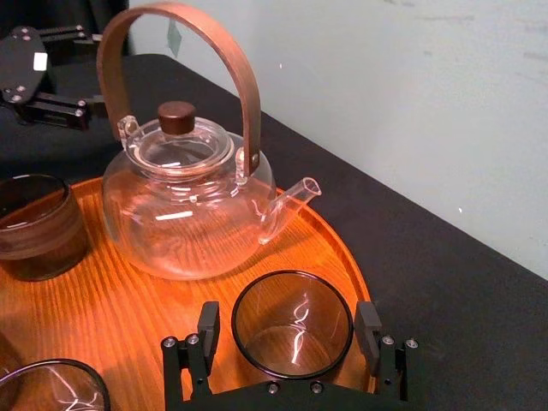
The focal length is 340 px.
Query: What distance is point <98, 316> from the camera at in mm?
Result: The depth is 245 mm.
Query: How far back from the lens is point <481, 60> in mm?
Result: Depth: 276 mm.
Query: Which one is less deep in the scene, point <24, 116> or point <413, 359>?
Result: Point <413, 359> is closest.
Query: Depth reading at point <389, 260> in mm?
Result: I'd say 302 mm.
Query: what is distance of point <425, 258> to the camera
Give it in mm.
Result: Estimated at 306 mm.
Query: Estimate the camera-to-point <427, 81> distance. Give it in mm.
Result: Somewhere near 318 mm.
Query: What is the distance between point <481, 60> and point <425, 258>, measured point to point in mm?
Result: Approximately 174 mm.
